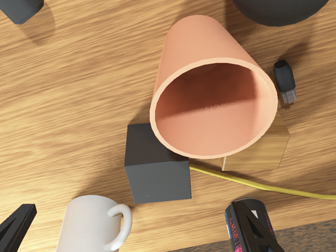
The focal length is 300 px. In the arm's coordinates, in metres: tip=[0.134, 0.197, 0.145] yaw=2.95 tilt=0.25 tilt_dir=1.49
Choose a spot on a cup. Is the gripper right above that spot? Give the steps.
Cup: pixel (209, 92)
Spot straight below the gripper: (142, 25)
Gap right in the image ~ 0.052 m
Gap up in the image ~ -0.044 m
Image right, in the arm's axes = (cos(yaw), sin(yaw)) = (cos(2.95), sin(2.95)) = (-0.982, 0.190)
Image up, in the arm's axes = (-sin(yaw), cos(yaw)) = (-0.190, -0.982)
Move = gap right * image right + gap up * image up = 0.052 * (-0.982, 0.190) + (-0.044) * (-0.190, -0.982) = (-0.043, 0.053) m
Target = tip + move = (0.134, 0.197) + (-0.043, 0.053) = (0.091, 0.250) m
Distance to move = sqrt((-0.043)**2 + 0.053**2) = 0.068 m
Lined up (within 0.02 m)? 0.068 >= 0.02, so no
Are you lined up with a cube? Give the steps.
Cube: pixel (154, 168)
Spot straight below the gripper: (142, 25)
Gap right in the image ~ 0.008 m
Gap up in the image ~ -0.102 m
Image right, in the arm's axes = (cos(yaw), sin(yaw)) = (cos(2.95), sin(2.95)) = (-0.982, 0.190)
Image up, in the arm's axes = (-sin(yaw), cos(yaw)) = (-0.190, -0.982)
Move = gap right * image right + gap up * image up = 0.008 * (-0.982, 0.190) + (-0.102) * (-0.190, -0.982) = (0.012, 0.102) m
Target = tip + move = (0.134, 0.197) + (0.012, 0.102) = (0.146, 0.299) m
Distance to move = sqrt(0.012**2 + 0.102**2) = 0.103 m
Lined up (within 0.02 m)? 0.103 >= 0.02, so no
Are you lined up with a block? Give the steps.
Block: pixel (261, 150)
Spot straight below the gripper: (142, 25)
Gap right in the image ~ 0.103 m
Gap up in the image ~ -0.100 m
Image right, in the arm's axes = (cos(yaw), sin(yaw)) = (cos(2.95), sin(2.95)) = (-0.982, 0.190)
Image up, in the arm's axes = (-sin(yaw), cos(yaw)) = (-0.190, -0.982)
Move = gap right * image right + gap up * image up = 0.103 * (-0.982, 0.190) + (-0.100) * (-0.190, -0.982) = (-0.082, 0.118) m
Target = tip + move = (0.134, 0.197) + (-0.082, 0.118) = (0.052, 0.315) m
Distance to move = sqrt((-0.082)**2 + 0.118**2) = 0.144 m
Lined up (within 0.02 m)? 0.144 >= 0.02, so no
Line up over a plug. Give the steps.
Plug: pixel (285, 81)
Spot straight below the gripper: (142, 25)
Gap right in the image ~ 0.120 m
Gap up in the image ~ -0.044 m
Image right, in the arm's axes = (cos(yaw), sin(yaw)) = (cos(2.95), sin(2.95)) = (-0.982, 0.190)
Image up, in the arm's axes = (-sin(yaw), cos(yaw)) = (-0.190, -0.982)
Move = gap right * image right + gap up * image up = 0.120 * (-0.982, 0.190) + (-0.044) * (-0.190, -0.982) = (-0.109, 0.066) m
Target = tip + move = (0.134, 0.197) + (-0.109, 0.066) = (0.025, 0.263) m
Distance to move = sqrt((-0.109)**2 + 0.066**2) = 0.127 m
Lined up to begin with (within 0.02 m)? 0.127 >= 0.02, so no
